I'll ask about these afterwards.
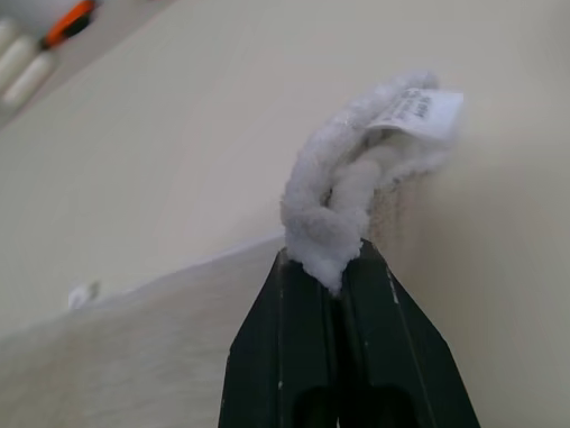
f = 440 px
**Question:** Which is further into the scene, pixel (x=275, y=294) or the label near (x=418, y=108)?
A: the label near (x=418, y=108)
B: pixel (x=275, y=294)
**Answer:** A

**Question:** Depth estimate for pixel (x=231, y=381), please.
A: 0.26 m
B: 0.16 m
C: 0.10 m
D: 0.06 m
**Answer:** D

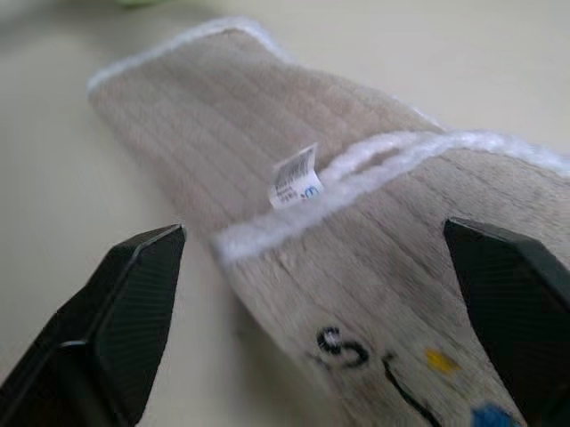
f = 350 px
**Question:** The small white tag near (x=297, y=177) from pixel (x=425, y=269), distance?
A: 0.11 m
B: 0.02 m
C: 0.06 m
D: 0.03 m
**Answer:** C

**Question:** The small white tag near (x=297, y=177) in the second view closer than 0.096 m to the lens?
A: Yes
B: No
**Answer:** B

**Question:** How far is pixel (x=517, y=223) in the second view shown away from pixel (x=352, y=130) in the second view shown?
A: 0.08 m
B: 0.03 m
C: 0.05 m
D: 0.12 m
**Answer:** A

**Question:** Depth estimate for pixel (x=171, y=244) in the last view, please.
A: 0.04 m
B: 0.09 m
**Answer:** B

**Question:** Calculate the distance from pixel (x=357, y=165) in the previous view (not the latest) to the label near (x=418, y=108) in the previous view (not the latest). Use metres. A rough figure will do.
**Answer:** 0.03 m

